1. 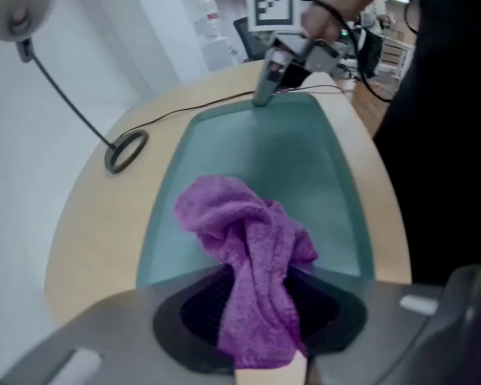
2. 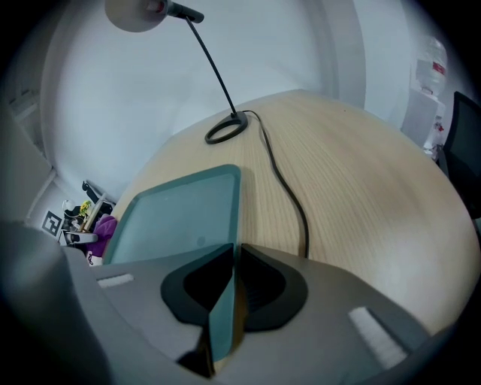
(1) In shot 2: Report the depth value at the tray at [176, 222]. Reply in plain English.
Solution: Around 6.2 inches.
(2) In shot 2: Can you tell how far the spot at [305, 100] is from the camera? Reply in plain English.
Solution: Close to 13.0 inches.
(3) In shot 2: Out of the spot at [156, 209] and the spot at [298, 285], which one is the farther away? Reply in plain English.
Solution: Probably the spot at [156, 209].
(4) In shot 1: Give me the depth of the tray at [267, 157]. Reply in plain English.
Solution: The tray at [267, 157] sits about 7.2 inches away.
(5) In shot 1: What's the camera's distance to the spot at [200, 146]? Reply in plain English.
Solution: About 9.2 inches.
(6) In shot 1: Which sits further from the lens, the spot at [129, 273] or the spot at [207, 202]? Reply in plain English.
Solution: The more distant is the spot at [129, 273].
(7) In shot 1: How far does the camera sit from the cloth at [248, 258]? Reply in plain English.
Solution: It's roughly 3.9 inches from the lens.
